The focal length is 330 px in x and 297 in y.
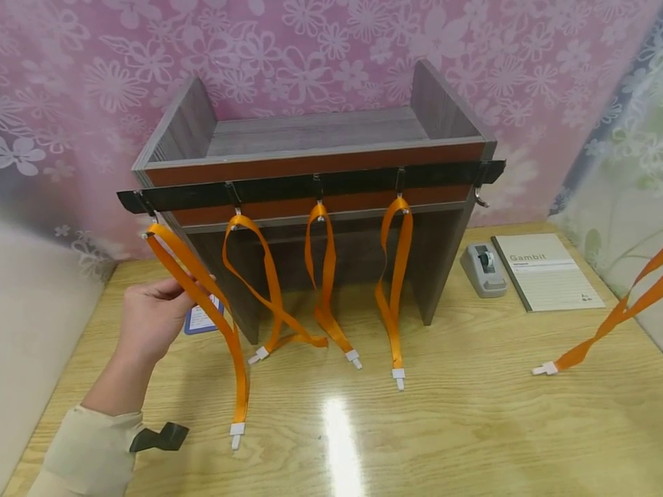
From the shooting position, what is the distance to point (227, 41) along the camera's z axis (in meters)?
0.432

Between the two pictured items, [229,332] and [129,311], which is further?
[229,332]

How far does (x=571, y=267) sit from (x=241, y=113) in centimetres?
69.9

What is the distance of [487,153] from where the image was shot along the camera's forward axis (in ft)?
0.971

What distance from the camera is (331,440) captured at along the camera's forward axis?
471 millimetres

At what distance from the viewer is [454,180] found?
0.323m

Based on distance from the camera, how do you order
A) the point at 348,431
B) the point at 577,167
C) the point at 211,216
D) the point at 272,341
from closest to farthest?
the point at 211,216 → the point at 348,431 → the point at 272,341 → the point at 577,167

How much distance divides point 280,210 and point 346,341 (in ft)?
1.017

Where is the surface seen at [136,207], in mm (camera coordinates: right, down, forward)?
(-180, -42, 318)

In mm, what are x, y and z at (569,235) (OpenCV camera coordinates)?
(524, -32, 703)

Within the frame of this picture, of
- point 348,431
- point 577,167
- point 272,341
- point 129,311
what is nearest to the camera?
point 129,311

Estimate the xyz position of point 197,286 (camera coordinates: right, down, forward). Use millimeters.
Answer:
(-158, 50, 401)

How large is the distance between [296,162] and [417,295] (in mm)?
416

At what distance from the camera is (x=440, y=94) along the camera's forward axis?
0.378 metres

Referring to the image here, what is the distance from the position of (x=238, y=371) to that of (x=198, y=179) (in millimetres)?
355

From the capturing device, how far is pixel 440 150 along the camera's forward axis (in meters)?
0.295

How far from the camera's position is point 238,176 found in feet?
0.983

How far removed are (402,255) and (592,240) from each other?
20.07 inches

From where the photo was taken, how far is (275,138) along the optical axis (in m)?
0.471

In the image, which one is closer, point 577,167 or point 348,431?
point 348,431

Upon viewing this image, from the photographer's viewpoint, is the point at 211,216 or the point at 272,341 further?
the point at 272,341

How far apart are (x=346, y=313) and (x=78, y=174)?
0.519m

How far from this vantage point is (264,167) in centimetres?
29.5
